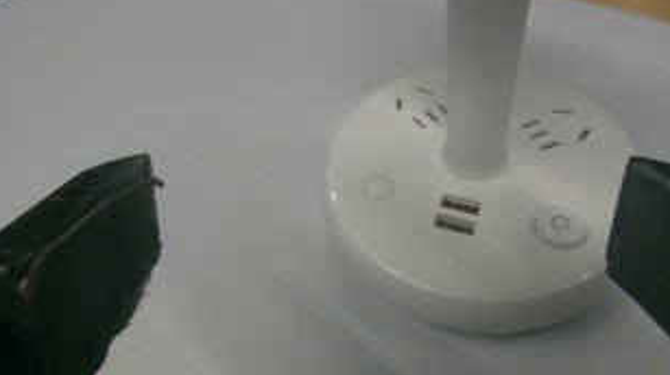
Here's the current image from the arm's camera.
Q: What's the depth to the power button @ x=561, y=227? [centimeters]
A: 15.3 cm.
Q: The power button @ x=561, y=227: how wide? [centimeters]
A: 1.5 cm.
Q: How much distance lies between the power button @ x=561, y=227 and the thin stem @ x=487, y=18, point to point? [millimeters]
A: 74 mm.
